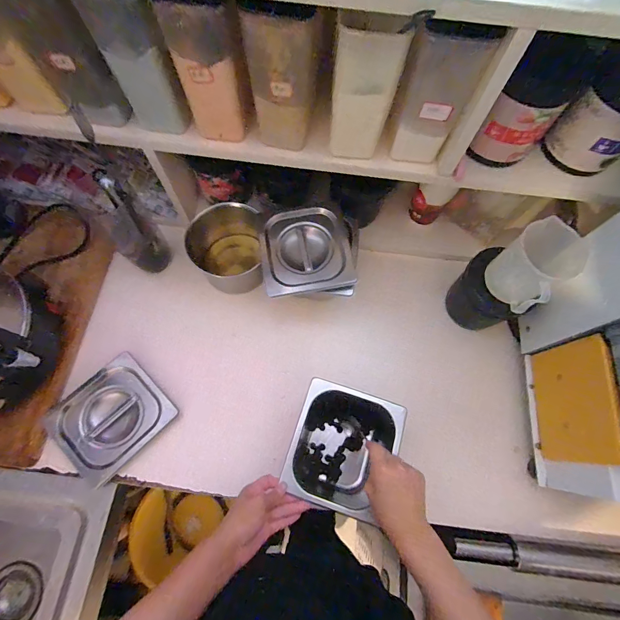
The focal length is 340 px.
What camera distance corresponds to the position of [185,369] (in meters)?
0.63

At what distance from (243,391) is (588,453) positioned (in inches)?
21.62

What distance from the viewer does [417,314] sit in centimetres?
72.7

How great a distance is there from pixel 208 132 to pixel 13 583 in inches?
38.27

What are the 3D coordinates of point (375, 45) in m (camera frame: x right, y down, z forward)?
(0.069, -0.277, 0.356)

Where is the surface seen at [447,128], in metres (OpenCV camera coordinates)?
(0.188, -0.247, 0.463)

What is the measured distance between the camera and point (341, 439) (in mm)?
603

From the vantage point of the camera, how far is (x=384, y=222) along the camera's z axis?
0.71 m

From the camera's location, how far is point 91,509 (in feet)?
1.82

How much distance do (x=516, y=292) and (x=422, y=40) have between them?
36.9 cm

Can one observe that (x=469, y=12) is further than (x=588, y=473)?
No

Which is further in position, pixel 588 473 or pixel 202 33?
pixel 588 473

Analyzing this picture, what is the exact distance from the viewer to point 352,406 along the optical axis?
2.020 ft

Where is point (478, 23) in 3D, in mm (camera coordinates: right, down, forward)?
(169, -287, 341)

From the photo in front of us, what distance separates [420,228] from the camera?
2.471 ft

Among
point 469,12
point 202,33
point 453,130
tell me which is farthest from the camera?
point 453,130

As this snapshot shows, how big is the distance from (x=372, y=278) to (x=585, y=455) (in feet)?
1.44

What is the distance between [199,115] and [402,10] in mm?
290

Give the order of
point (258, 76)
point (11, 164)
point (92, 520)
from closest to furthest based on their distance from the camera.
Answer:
point (258, 76), point (92, 520), point (11, 164)

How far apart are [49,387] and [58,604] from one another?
33.5 cm

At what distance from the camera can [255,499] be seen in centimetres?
44.2

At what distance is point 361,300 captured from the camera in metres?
0.72
